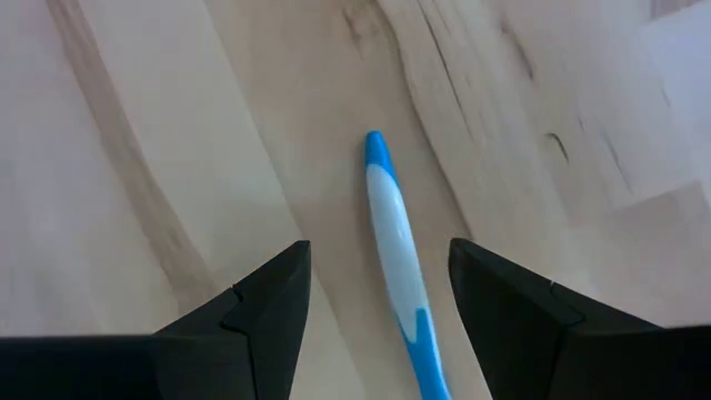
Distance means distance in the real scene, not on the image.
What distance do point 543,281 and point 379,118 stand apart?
2.84 inches

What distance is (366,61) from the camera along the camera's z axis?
0.12 meters

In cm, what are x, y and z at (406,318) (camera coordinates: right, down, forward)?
(1.7, 4.0, 11.8)

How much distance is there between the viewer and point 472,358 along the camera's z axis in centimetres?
12.5

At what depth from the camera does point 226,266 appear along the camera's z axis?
0.431ft

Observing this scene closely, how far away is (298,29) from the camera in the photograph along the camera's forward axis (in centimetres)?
12.5

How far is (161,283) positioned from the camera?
13.4 cm

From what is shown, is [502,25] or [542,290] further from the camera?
[502,25]

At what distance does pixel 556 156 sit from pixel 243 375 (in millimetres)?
113

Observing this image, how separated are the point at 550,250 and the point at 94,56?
0.580ft

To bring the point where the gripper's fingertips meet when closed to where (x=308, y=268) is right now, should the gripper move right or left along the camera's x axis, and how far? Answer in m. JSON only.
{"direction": "left", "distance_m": 0.023}

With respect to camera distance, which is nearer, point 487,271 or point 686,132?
point 487,271

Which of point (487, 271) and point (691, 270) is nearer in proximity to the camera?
point (487, 271)

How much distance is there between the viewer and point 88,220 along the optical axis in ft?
0.44

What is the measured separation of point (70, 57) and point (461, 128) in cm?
14.5

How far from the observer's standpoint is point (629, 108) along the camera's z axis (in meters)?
0.12

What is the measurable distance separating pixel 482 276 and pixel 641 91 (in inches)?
3.35

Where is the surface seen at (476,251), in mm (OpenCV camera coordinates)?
(34, 15, 100)

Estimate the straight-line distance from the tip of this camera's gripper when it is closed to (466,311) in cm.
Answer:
2.7

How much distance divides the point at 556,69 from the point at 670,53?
3.5 cm

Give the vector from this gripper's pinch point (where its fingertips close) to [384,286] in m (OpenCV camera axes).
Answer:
(0.000, 0.013, 0.017)

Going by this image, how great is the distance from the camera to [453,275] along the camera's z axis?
0.11 metres

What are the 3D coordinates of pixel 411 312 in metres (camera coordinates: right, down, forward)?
(0.019, 0.038, 0.118)

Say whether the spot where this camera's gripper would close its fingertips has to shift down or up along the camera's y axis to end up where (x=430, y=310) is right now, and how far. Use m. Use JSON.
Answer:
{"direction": "down", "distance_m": 0.019}

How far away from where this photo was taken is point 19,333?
0.14m
